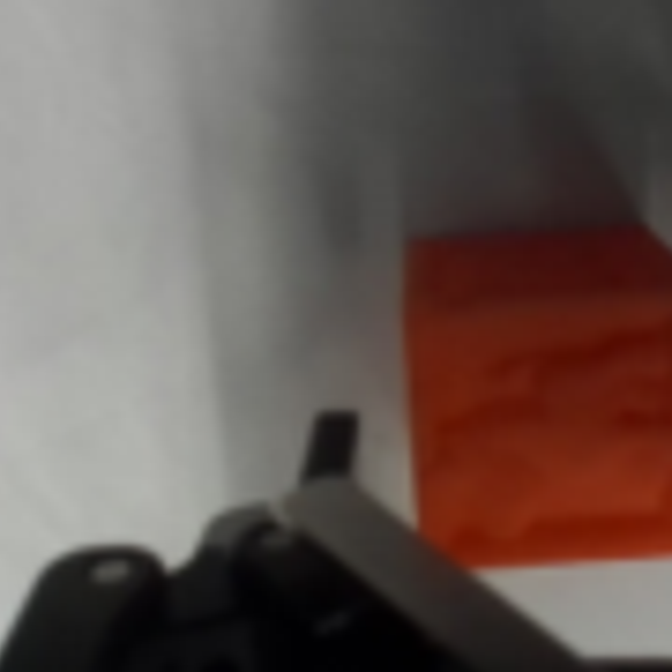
> Which one's further back, the red cube @ x=556, y=392 or the point at x=384, y=451?
The point at x=384, y=451
> Distance from the point at x=339, y=182 to the red cube @ x=556, y=392? (Unit: mm)
74mm
> What distance is the point at x=227, y=324 from the camera at? (Unit: mm)
218mm
